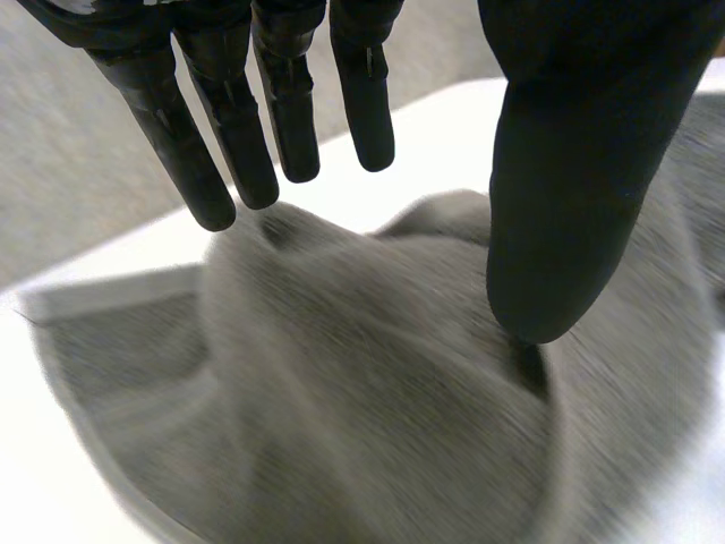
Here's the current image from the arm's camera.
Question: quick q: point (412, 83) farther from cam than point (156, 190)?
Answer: yes

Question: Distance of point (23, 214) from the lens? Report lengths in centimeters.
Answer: 59.7

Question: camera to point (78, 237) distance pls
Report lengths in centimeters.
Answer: 64.1

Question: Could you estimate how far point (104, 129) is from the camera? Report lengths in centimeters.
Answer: 62.6

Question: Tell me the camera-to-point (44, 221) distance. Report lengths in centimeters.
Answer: 61.3

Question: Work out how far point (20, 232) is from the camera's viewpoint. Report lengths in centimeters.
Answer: 60.0

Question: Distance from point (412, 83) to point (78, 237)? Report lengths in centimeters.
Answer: 67.7

